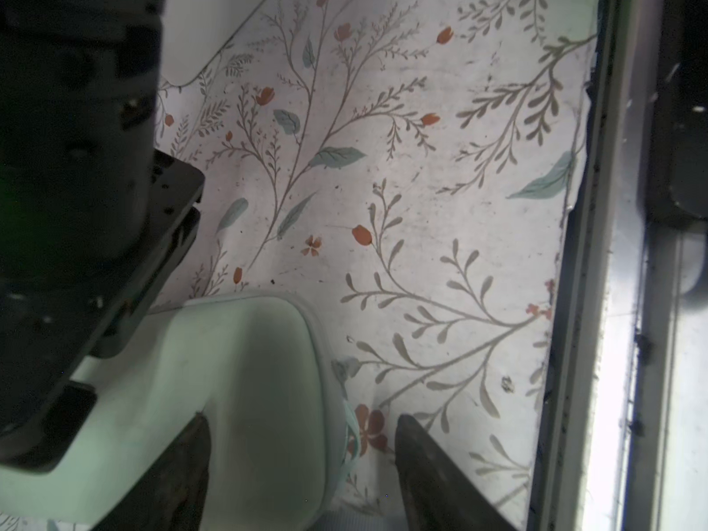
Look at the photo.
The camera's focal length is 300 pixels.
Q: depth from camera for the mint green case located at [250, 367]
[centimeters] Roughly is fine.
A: The depth is 11 cm.
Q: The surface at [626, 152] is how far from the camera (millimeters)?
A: 129 mm from the camera.
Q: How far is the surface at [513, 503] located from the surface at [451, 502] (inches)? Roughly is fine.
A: Somewhere around 3 in.
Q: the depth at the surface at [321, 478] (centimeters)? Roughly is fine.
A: 10 cm from the camera.
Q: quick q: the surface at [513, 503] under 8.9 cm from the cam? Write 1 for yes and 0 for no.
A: 0
